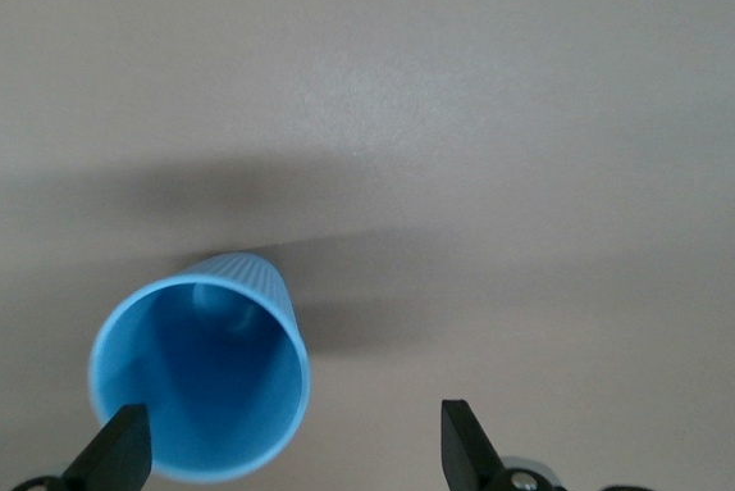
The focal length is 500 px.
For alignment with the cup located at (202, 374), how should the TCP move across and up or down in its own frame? left 5.3 centimeters, down 2.5 centimeters
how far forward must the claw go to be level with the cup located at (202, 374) 8.9 centimeters
